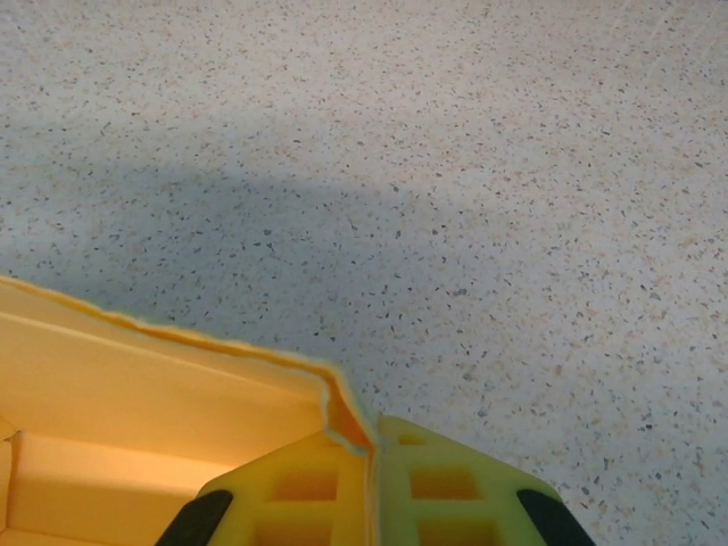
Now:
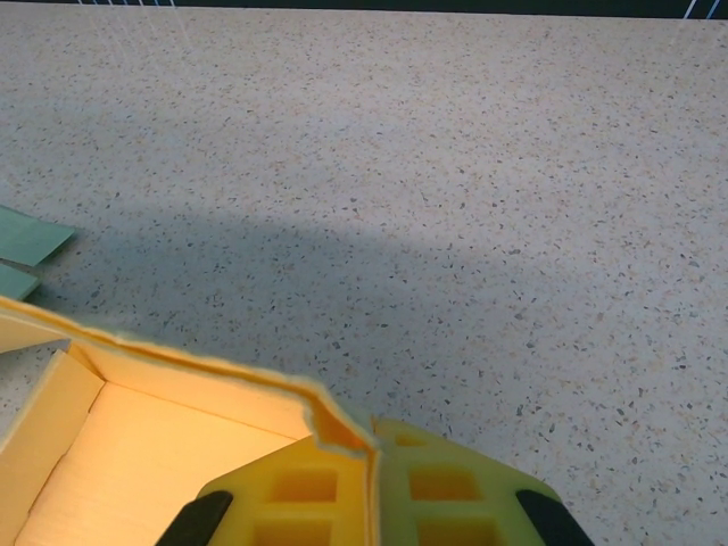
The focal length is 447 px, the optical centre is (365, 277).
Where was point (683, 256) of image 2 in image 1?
[642, 286]
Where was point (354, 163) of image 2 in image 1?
[267, 181]
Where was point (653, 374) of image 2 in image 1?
[617, 438]
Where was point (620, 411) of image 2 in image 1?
[584, 488]
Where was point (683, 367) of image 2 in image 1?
[648, 426]
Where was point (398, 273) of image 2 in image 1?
[324, 327]
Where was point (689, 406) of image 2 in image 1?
[657, 474]
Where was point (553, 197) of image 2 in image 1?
[500, 218]
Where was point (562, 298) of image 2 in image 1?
[515, 348]
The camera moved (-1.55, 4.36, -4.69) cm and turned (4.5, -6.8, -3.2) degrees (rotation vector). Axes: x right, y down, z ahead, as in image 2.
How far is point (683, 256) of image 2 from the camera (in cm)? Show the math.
Same point in image 1: (642, 286)
Lens distortion: small
Corrected for the turn = (642, 286) rotated by (-4.5, 6.8, 3.2) degrees = (722, 342)
Parallax in y = 342 − 256 = 86 px
Pixels from centre = 342 − 277 = 65 px
Depth = (focal length × move down − pixels from centre × move ahead) ÷ parallax = (447 × 4.36 − 65 × (-4.69)) ÷ 86 = (1948.92 − (-304.85)) ÷ 86 = 2253.77 ÷ 86 = 26.2 cm
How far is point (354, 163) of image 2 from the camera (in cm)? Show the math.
Same point in image 1: (267, 181)
Lens distortion: small
Corrected for the turn = (267, 181) rotated by (-4.5, 6.8, 3.2) degrees = (327, 215)
Parallax in y = 215 − 163 = 52 px
Pixels from centre = 215 − 277 = -62 px
Depth = (focal length × move down − pixels from centre × move ahead) ÷ parallax = (447 × 4.36 − (-62) × (-4.69)) ÷ 52 = (1948.92 − 290.78) ÷ 52 = 1658.14 ÷ 52 = 31.9 cm
